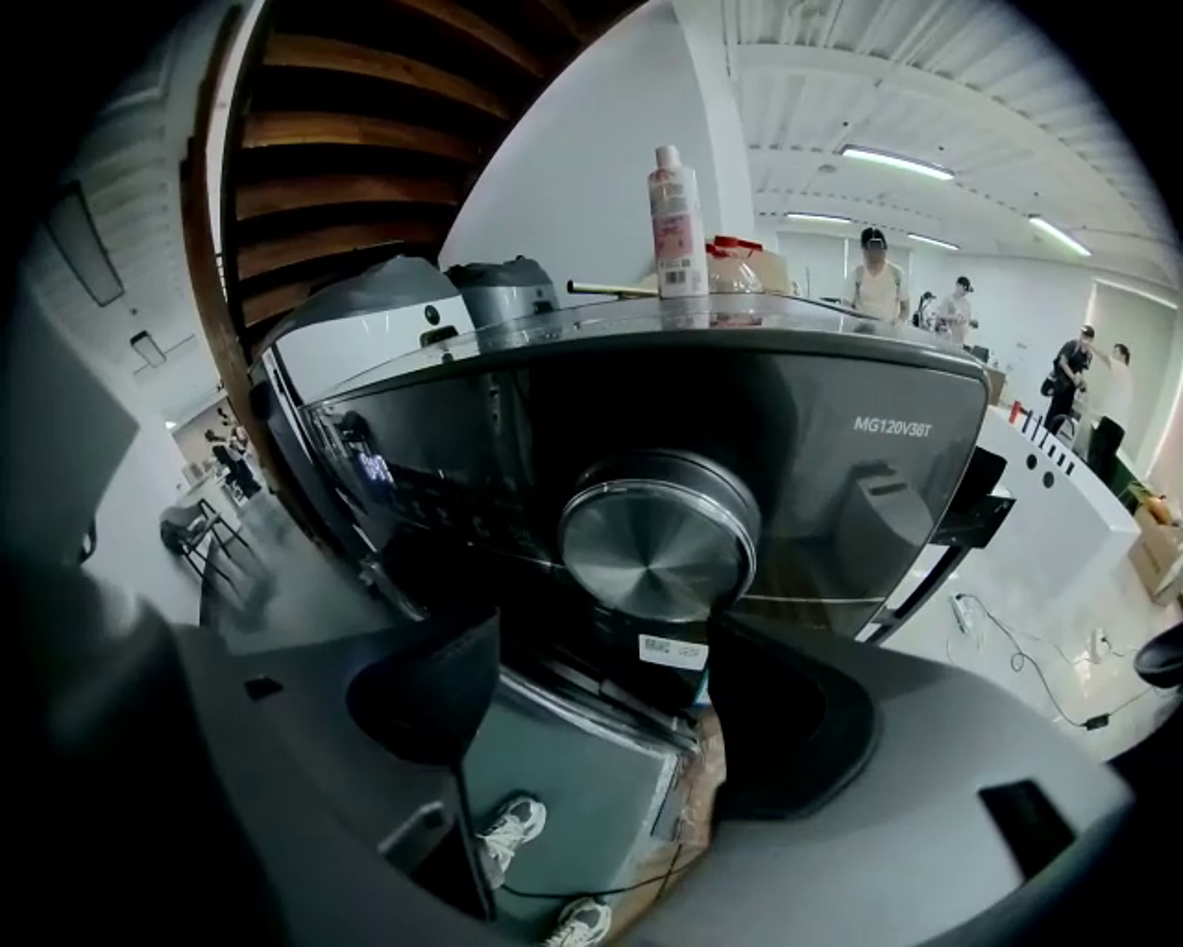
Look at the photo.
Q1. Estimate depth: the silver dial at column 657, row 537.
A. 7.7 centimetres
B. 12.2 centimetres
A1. A

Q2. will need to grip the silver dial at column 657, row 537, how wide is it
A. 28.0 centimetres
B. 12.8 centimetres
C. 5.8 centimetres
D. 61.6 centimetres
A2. C

